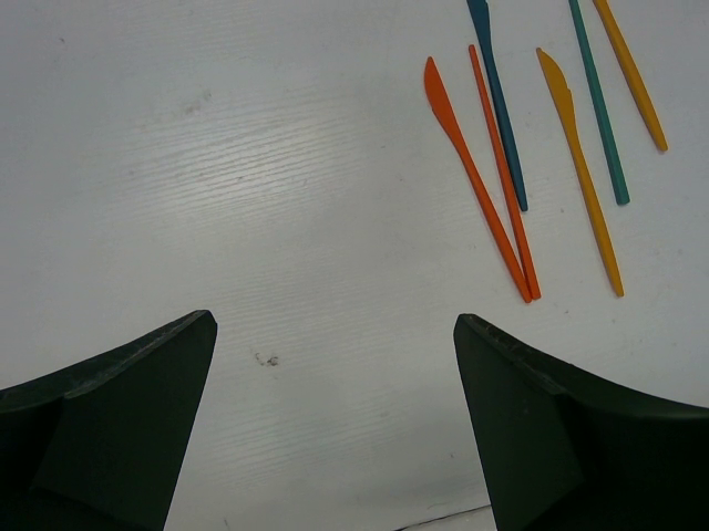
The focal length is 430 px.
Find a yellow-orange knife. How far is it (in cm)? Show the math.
Pixel: (559, 91)
Opposite edges: (548, 56), (623, 293)
Size in the image = √((623 − 548)² + (293 − 56)²) = 249 px
Physical size ≈ 17.9 cm
Distance = focal length × physical size ÷ size in the image = 430 × 17.9 ÷ 249 = 30.9 cm
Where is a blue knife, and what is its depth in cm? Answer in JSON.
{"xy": [501, 110], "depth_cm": 30.5}
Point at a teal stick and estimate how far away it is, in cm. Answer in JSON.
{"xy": [594, 85], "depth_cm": 30.5}
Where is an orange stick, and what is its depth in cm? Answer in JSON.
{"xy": [513, 207], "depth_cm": 30.3}
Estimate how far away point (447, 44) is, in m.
0.305
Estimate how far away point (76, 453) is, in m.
0.077
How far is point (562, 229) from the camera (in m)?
0.306
